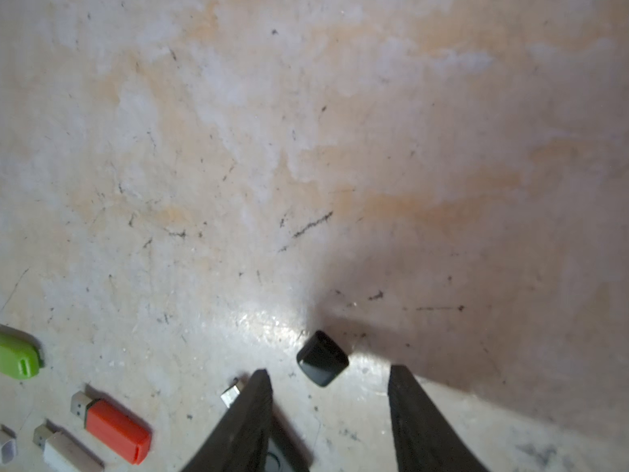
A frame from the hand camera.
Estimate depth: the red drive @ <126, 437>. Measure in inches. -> roughly 5.9 in
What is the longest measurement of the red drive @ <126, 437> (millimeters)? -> roughly 54 mm
